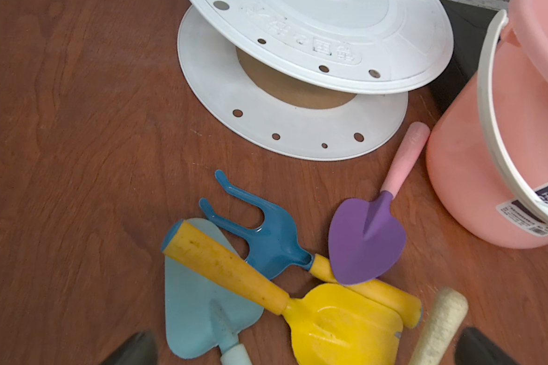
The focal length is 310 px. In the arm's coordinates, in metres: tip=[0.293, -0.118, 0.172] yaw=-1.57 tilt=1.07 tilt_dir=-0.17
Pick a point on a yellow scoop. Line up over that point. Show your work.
Yellow scoop: pixel (347, 331)
Spot straight below the gripper: (242, 362)
Offset right in the image: about 0.082 m
Offset up in the image: about 0.021 m
Image right, in the arm's axes = (cos(yaw), sin(yaw)) = (cos(-1.57), sin(-1.57)) = (0.001, -1.000)
Image up, in the arm's axes = (-sin(yaw), cos(yaw)) = (1.000, 0.001)
Move = offset right * image right + offset up * image up = 0.082 * (0.001, -1.000) + 0.021 * (1.000, 0.001) = (0.021, -0.082) m
Goal = tip + move = (0.293, -0.118) + (0.021, -0.082) = (0.314, -0.200) m
Length of the move = sqrt(0.021^2 + (-0.082)^2) = 0.085 m
Lined up to begin with (within 0.02 m)? 0.085 >= 0.02, so no
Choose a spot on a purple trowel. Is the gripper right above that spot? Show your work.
Purple trowel: pixel (366, 240)
Spot straight below the gripper: (242, 362)
Offset right in the image: about 0.105 m
Offset up in the image: about 0.094 m
Image right, in the arm's axes = (cos(yaw), sin(yaw)) = (cos(-1.57), sin(-1.57)) = (0.001, -1.000)
Image up, in the arm's axes = (-sin(yaw), cos(yaw)) = (1.000, 0.001)
Move = offset right * image right + offset up * image up = 0.105 * (0.001, -1.000) + 0.094 * (1.000, 0.001) = (0.094, -0.105) m
Goal = tip + move = (0.293, -0.118) + (0.094, -0.105) = (0.387, -0.223) m
Length of the move = sqrt(0.094^2 + (-0.105)^2) = 0.141 m
Lined up (within 0.02 m)? 0.141 >= 0.02, so no
